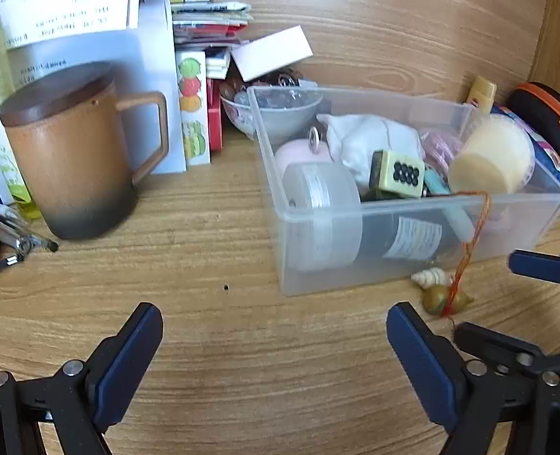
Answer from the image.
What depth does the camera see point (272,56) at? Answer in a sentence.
I'd estimate 0.244 meters.
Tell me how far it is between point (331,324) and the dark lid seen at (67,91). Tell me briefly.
Estimated: 0.206 meters.
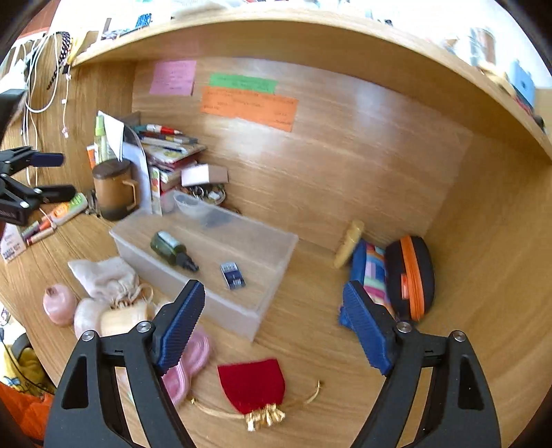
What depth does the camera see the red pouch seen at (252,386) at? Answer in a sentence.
I'd estimate 0.190 meters.
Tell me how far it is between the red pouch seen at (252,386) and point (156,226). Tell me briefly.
Estimated: 0.349 meters.
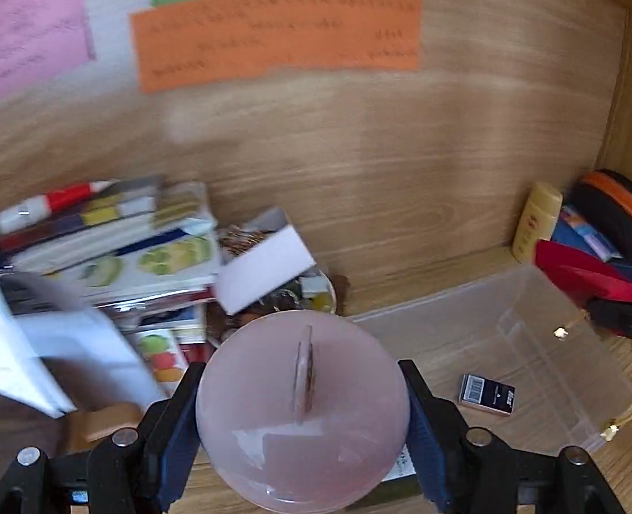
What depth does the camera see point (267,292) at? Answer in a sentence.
I'd estimate 0.242 meters.
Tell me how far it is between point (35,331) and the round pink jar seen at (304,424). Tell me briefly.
Estimated: 0.159 meters.
